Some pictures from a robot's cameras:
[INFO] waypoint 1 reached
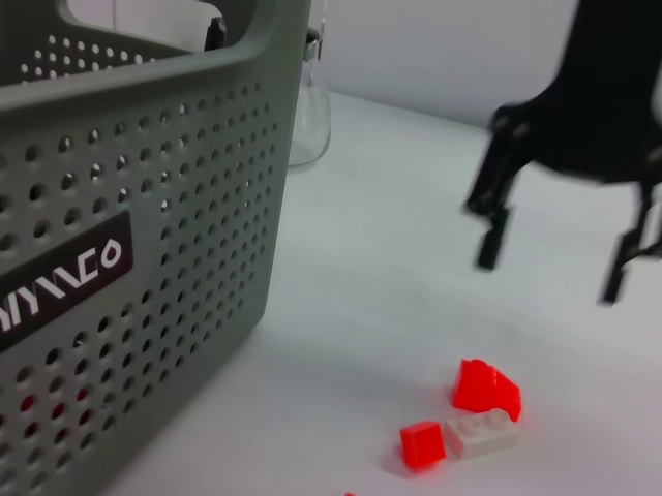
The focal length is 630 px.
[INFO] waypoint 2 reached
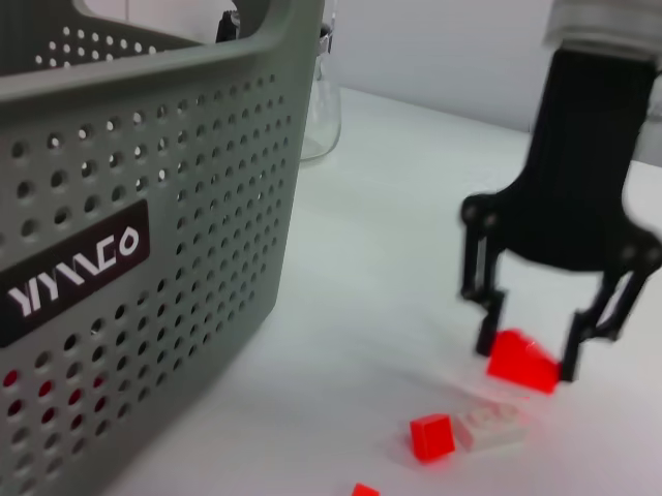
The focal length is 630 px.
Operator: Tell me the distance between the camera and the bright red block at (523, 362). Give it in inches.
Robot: 12.2
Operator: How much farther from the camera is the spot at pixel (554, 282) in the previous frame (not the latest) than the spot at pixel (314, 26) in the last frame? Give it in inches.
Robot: 6.7
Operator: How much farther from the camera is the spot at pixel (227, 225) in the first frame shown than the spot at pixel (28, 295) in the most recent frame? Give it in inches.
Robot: 3.7
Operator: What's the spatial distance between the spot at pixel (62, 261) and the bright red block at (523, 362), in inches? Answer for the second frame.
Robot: 8.8
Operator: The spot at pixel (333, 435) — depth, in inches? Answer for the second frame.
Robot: 11.0
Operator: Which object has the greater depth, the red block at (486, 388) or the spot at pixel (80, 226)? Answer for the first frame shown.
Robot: red block at (486, 388)
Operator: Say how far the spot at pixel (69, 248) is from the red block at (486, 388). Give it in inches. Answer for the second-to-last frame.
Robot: 8.3
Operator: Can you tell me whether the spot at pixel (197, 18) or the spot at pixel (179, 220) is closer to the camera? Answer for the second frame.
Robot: spot at pixel (179, 220)
